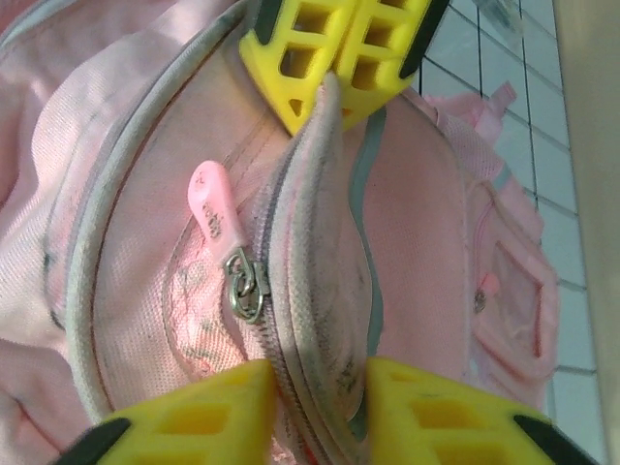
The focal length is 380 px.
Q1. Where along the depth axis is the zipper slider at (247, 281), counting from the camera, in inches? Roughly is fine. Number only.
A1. 3

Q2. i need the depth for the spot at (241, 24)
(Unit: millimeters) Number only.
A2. 124

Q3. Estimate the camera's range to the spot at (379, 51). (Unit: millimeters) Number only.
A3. 117

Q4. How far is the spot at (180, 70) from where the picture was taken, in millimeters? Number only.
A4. 112

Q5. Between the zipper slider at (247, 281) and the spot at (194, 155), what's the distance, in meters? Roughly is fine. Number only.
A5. 0.05

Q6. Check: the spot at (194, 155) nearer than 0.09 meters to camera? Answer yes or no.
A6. No

